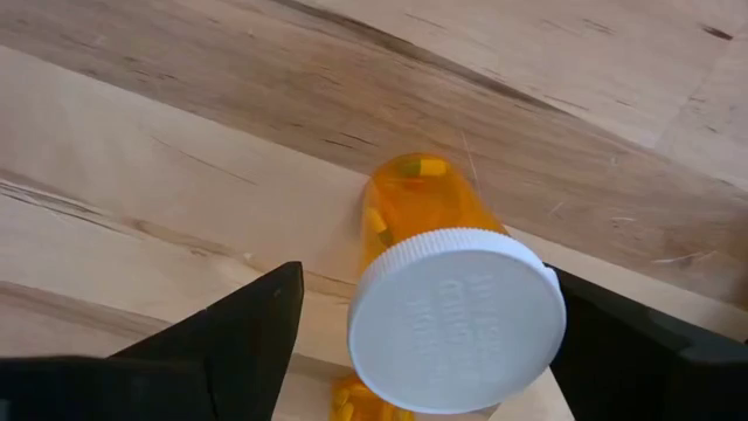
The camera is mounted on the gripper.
Need the left-right offset of the round white cap at <456, 316> wrt the fingertips.
4 millimetres right.
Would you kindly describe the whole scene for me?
A black gripper is positioned around a translucent orange pill bottle with a ribbed white cap, seen from above. Yellow pieces that look like capsules are visible inside, and part of another orange container shows near the bottom edge. The surface underneath is light wood with darker streaks of grain.
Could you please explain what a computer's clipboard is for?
It temporarily holds copied or cut content so that you can paste it somewhere else.
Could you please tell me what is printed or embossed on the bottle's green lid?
The lid is white, with raised lettering.
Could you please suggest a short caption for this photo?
Pill bottle between black gripper fingers
